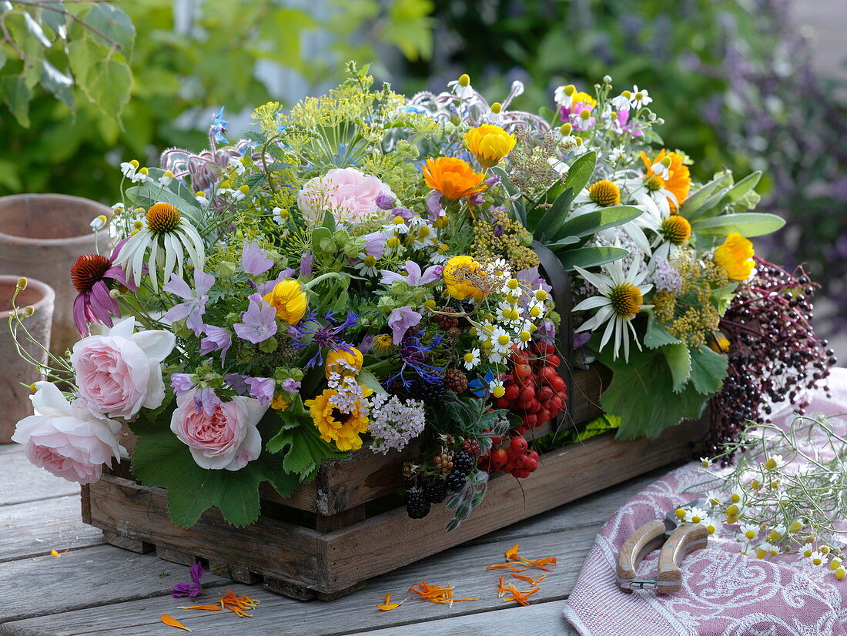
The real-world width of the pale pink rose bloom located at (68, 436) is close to seventy-two millimetres.
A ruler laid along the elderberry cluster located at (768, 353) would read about one hundred ninety-one millimetres.
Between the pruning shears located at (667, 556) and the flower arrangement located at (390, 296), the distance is three hundred one millimetres.
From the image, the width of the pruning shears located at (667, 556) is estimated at fifty-eight millimetres.
